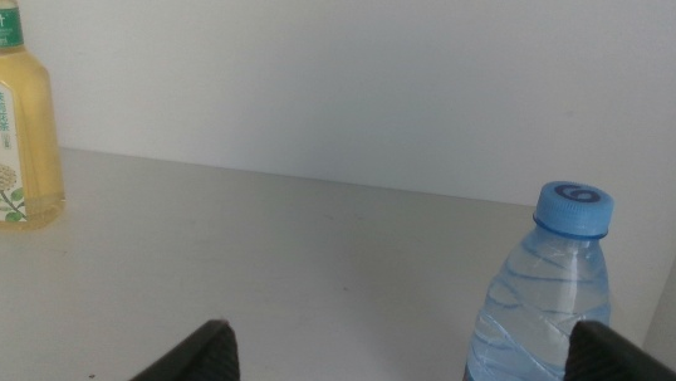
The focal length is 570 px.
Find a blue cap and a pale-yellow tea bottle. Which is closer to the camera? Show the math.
Blue cap: at (574, 205), depth ≈ 23.5 cm
Pale-yellow tea bottle: at (16, 156), depth ≈ 45.5 cm
Comparison: 23.5 < 45.5
Answer: blue cap
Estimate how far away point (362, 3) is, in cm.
56.9
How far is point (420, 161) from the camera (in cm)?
64.8
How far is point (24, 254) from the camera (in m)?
0.442
